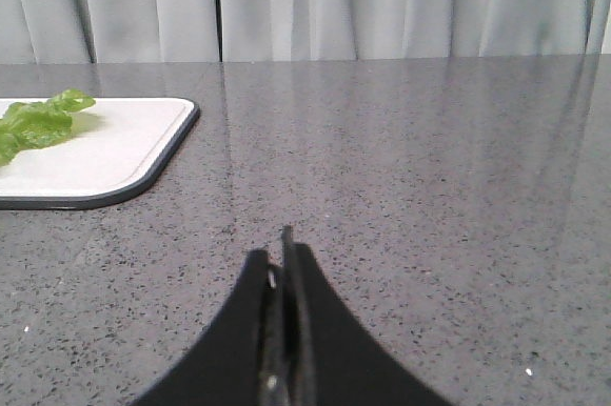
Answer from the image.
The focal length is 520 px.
How far would the fingers have to move in a straight line to touch the cutting board at x=96, y=159? 0.339m
Along the direction of approach, how far does the ruffled green lettuce at x=11, y=128 lie ahead of the tips? 0.335m
On which side, left or right, of the fingers is the ruffled green lettuce at x=11, y=128? Left
